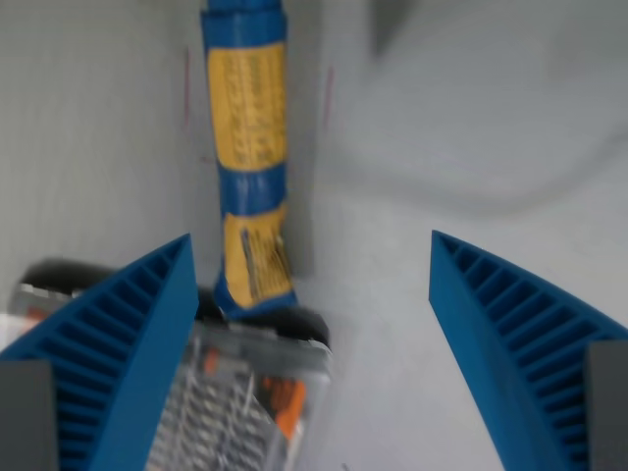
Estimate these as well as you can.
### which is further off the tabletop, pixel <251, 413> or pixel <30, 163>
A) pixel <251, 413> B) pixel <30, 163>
A

